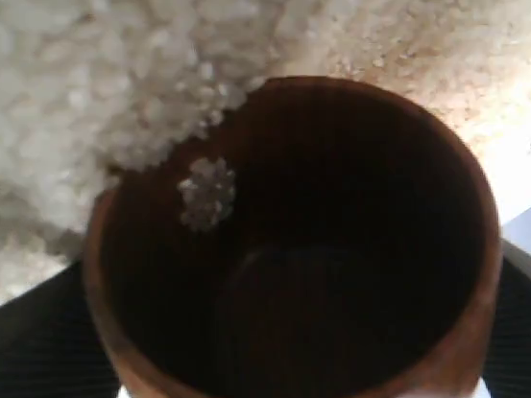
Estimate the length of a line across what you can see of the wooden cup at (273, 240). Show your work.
True span ≈ 7.4 cm
Endpoints: (85, 240), (499, 240)
Span in pixels = 499 − 85 = 414 px
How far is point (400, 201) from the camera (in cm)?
11.3
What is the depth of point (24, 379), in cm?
7.3
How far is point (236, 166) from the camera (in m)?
0.11
